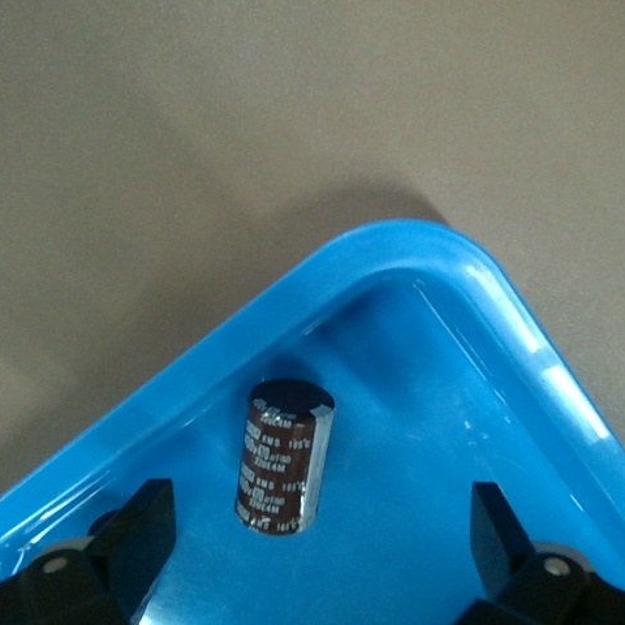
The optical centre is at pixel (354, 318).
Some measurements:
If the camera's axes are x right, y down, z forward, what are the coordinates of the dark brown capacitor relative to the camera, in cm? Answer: [-2.2, 4.4, 16.1]
